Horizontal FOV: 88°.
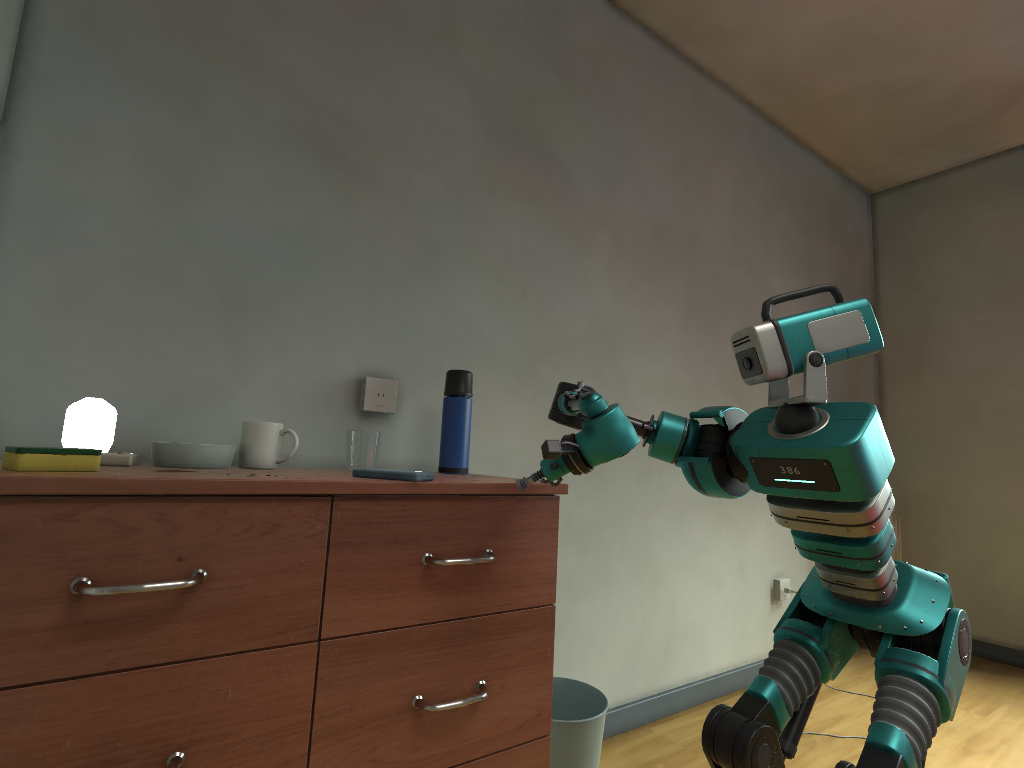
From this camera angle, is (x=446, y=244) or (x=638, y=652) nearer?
(x=446, y=244)

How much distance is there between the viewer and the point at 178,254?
1.15 meters

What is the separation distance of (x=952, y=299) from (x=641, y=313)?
219.5 centimetres

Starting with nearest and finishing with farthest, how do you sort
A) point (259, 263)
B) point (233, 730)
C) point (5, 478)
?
point (5, 478) → point (233, 730) → point (259, 263)

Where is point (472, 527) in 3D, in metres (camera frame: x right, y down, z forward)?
(-0.074, 0.269, 0.992)

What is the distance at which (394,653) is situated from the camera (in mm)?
887

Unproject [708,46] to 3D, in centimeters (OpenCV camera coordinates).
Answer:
(83.2, -143.0, 224.4)

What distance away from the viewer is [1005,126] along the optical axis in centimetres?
265.7

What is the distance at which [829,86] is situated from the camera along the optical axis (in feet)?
8.01

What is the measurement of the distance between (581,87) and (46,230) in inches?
65.16

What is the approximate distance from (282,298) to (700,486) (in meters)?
1.03

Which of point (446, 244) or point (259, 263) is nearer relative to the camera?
point (259, 263)

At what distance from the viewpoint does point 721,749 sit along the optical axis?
0.92 metres

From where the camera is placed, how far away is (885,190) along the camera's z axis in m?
3.30

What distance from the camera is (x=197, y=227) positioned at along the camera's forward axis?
117.7 centimetres

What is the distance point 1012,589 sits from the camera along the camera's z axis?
8.609ft

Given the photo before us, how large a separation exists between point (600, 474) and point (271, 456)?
3.599 feet

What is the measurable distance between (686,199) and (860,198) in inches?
70.75

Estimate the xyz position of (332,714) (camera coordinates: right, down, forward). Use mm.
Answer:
(-279, 513, 822)

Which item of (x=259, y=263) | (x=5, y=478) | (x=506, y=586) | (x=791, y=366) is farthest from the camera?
(x=259, y=263)

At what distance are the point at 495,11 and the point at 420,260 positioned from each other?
3.001ft

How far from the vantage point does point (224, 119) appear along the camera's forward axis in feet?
4.02
